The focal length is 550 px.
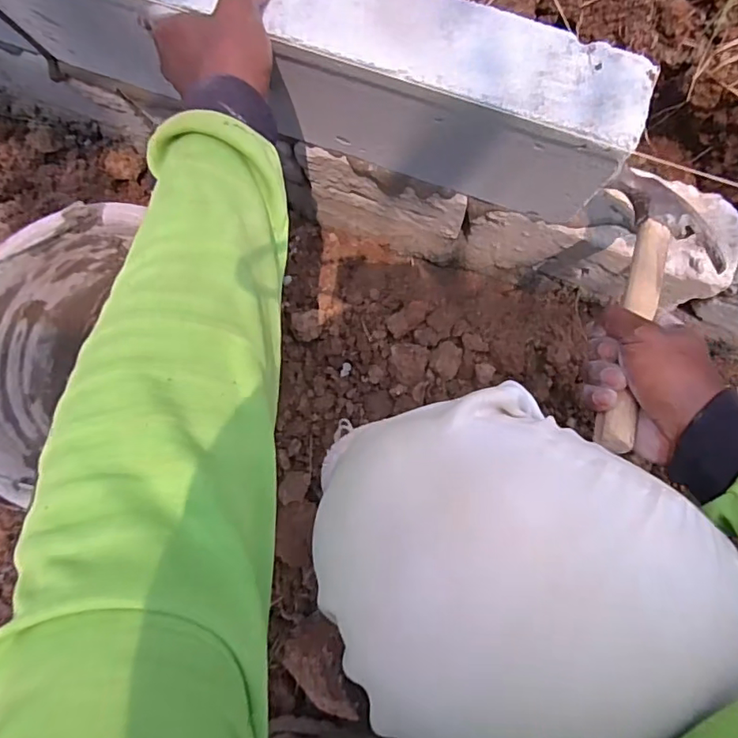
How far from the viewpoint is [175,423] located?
0.249 meters

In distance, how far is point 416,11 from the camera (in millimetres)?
374

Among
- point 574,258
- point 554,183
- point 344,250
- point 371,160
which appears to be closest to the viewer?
point 554,183

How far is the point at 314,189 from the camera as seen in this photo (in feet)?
2.351

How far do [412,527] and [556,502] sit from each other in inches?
2.43

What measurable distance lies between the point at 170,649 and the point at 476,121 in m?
0.379

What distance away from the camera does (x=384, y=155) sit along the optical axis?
54.7cm

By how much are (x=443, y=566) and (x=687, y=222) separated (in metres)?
0.394

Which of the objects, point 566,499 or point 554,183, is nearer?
point 566,499

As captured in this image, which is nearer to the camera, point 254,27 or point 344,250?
point 254,27

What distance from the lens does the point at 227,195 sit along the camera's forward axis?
0.308m

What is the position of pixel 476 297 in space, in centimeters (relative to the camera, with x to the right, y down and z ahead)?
(13.6, -9.2, 66.7)

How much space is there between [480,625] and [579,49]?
37.8 centimetres

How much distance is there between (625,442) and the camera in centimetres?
34.8

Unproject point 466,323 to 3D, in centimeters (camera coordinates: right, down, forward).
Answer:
(11.3, -5.5, 61.4)

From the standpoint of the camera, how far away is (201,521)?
232mm

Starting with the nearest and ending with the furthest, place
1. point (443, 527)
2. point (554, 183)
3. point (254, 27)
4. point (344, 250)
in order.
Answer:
1. point (443, 527)
2. point (254, 27)
3. point (554, 183)
4. point (344, 250)

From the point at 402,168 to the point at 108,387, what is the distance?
1.329ft

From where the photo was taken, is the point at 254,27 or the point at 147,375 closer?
the point at 147,375

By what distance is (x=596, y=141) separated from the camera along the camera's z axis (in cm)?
36.5

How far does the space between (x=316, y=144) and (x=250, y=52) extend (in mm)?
234

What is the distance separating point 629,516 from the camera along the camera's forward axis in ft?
0.820

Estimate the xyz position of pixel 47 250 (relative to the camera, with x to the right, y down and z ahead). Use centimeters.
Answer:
(-29.2, -11.3, 51.9)
